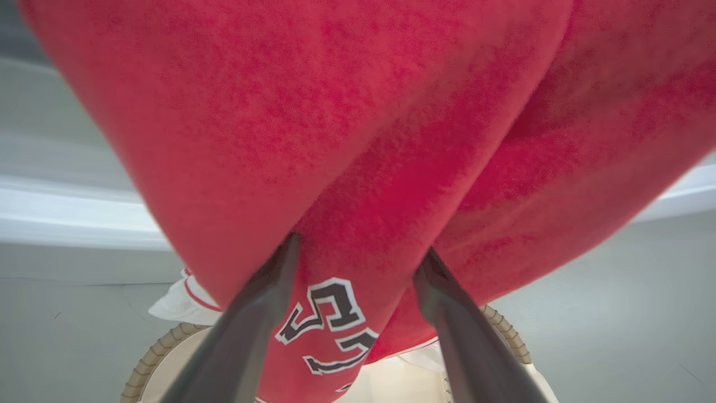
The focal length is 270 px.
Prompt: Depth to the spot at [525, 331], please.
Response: 347mm.

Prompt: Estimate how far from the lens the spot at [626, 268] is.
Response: 402mm.

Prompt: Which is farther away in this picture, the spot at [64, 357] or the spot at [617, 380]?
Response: The spot at [617, 380].

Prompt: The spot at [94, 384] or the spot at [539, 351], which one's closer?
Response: The spot at [94, 384].

